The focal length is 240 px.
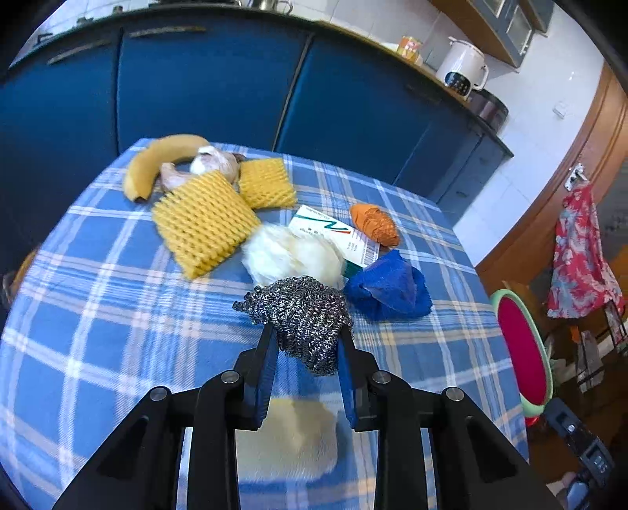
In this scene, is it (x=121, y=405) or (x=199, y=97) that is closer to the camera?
(x=121, y=405)

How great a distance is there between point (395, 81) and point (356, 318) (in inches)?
24.43

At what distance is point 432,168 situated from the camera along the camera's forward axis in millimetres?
809

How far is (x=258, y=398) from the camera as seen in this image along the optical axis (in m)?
0.070

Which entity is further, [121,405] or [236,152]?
[236,152]

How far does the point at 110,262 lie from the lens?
0.151m

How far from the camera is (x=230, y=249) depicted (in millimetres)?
185

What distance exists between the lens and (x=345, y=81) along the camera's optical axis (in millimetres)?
437

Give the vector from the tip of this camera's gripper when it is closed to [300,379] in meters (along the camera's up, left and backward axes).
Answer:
(-0.040, 0.005, -0.020)

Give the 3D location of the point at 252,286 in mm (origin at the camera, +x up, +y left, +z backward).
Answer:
(-15, 44, -185)

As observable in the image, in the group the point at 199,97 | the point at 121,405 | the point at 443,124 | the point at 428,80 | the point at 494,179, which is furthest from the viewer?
the point at 494,179

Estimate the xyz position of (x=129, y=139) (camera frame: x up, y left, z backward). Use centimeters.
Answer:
(27.1, 37.9, -35.2)

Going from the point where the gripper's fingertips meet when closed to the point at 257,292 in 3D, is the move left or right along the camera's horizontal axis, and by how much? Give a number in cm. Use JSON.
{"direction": "left", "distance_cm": 2.8}

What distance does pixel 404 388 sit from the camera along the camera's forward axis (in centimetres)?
6.9

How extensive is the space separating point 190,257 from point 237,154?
18.5 centimetres

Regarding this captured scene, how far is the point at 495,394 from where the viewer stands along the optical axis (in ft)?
0.593

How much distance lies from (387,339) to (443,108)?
2.580 ft

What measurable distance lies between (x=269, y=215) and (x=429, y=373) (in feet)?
0.708

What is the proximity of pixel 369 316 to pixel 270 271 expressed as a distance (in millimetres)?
98

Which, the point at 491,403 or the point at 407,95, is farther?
the point at 407,95

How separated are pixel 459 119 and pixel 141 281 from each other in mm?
982

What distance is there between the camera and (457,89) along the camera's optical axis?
2.043 ft

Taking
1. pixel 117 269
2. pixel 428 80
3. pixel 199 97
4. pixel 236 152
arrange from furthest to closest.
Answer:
1. pixel 428 80
2. pixel 199 97
3. pixel 236 152
4. pixel 117 269

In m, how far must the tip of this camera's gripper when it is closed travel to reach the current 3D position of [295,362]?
0.041

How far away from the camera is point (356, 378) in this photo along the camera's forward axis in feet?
0.251

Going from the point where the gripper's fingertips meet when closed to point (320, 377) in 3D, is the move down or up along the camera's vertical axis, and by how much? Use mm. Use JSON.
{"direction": "down", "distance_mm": 41}

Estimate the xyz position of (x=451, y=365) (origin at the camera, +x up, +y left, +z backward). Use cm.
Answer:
(-9.4, -13.9, -19.2)
